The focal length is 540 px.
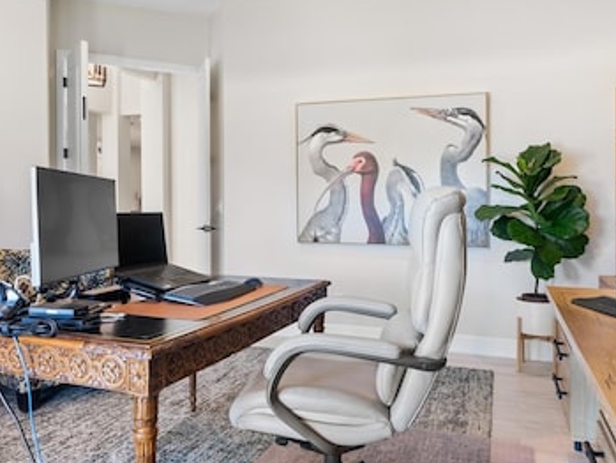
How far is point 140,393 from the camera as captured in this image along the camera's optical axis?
130 cm

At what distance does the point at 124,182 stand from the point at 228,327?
564cm

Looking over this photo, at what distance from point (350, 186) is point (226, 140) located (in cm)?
124

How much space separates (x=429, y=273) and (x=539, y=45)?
3.06 metres

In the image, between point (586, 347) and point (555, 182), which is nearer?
point (586, 347)

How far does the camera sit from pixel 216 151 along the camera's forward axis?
5012 millimetres

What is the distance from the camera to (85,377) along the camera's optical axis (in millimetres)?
1371

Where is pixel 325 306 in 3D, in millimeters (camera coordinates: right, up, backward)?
(71, -296, -2073)

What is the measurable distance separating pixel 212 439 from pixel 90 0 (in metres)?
3.91

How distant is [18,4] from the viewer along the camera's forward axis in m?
3.79

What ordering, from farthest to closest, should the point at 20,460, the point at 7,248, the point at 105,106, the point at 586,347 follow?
the point at 105,106
the point at 7,248
the point at 20,460
the point at 586,347

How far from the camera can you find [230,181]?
15.7 feet

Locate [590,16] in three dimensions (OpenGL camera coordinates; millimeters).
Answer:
(1958, 1473, -3756)

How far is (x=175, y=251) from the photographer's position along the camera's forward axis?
18.7 feet

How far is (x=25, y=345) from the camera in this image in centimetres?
144

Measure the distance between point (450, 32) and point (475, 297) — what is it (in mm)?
2002

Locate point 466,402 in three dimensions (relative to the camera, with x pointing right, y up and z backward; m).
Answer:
(0.90, -0.97, -2.94)

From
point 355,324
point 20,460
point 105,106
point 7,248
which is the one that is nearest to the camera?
point 20,460

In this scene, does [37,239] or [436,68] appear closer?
[37,239]

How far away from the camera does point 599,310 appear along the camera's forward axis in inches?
71.7

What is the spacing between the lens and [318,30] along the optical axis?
450 centimetres

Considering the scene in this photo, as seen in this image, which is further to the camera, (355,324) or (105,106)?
(105,106)

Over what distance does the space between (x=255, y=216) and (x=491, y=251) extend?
199cm
